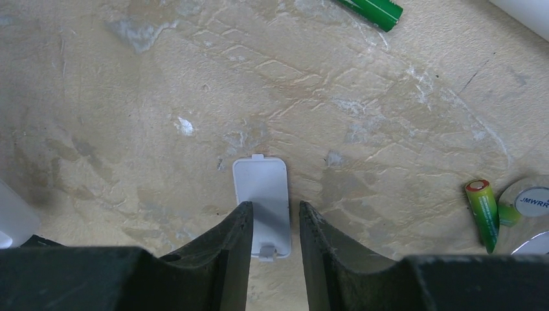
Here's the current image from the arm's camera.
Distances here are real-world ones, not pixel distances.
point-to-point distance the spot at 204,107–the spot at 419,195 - 117 millimeters.
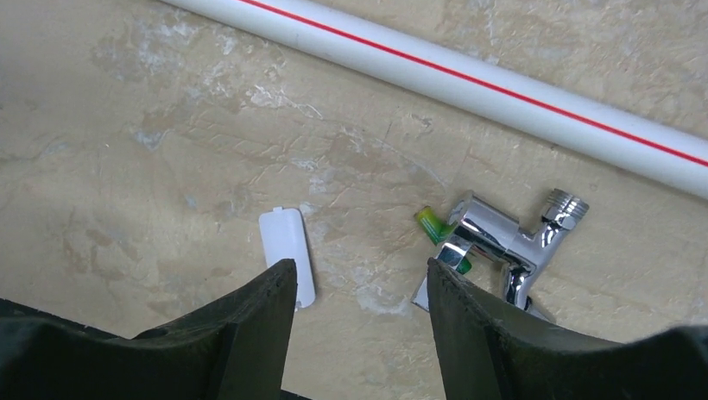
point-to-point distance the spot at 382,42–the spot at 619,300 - 190 millimeters.
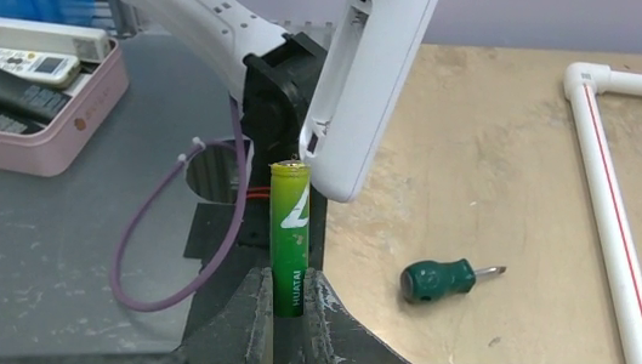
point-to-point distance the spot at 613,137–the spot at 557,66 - 137 millimeters.
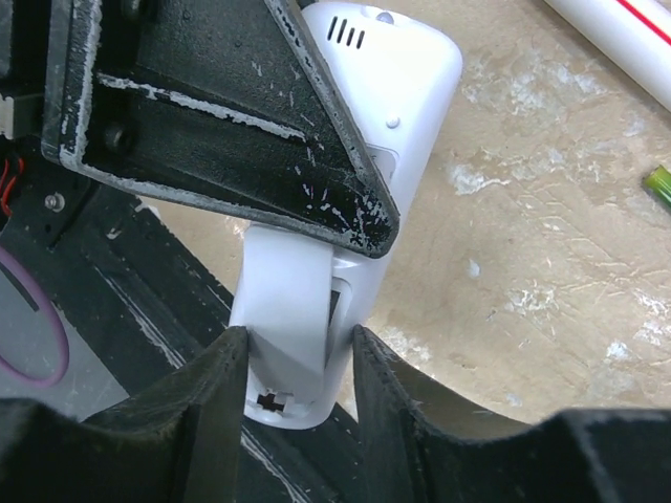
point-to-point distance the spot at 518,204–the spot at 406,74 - 146 millimeters.
